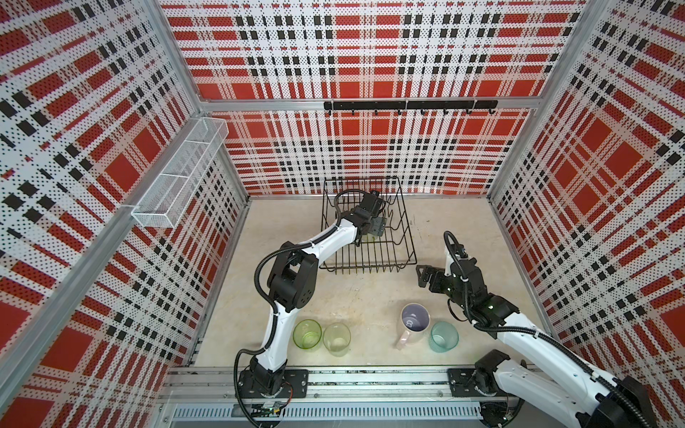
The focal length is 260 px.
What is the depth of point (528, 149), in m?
1.018
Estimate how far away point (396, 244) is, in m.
1.066
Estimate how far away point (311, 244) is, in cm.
58.3
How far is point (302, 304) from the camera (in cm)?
57.0
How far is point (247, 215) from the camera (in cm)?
117.5
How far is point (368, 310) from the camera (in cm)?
89.3
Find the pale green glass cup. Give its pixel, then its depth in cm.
(336, 332), 73.9 cm
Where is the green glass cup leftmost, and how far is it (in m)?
(307, 332), 0.832 m
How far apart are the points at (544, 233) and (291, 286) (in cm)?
89.6
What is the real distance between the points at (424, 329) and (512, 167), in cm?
79.2
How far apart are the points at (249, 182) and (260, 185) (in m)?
0.050
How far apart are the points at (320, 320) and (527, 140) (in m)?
1.013
